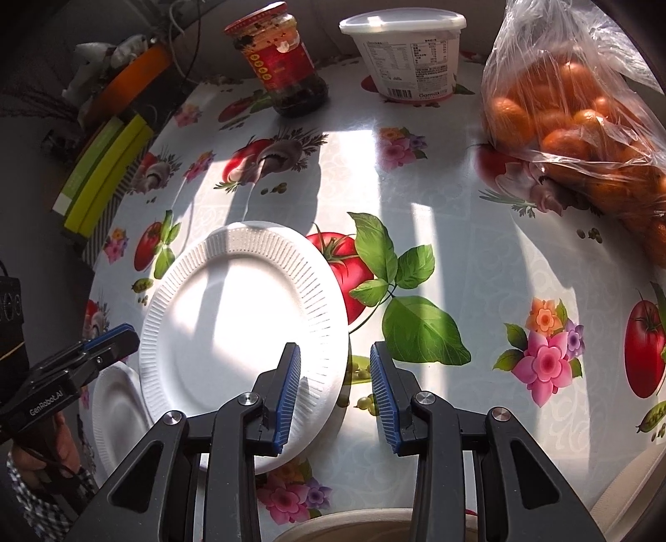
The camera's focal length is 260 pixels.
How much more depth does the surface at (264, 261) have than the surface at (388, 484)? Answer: 0.069 m
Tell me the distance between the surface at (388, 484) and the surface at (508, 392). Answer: 0.079 m
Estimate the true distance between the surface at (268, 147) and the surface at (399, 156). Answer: 0.139 m
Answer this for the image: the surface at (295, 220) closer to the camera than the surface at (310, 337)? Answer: Nope
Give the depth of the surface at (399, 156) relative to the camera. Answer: 0.173 m
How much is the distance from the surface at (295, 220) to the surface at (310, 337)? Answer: 0.087 m
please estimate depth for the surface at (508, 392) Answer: 0.099 m
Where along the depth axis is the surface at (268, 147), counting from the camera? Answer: 0.233 m
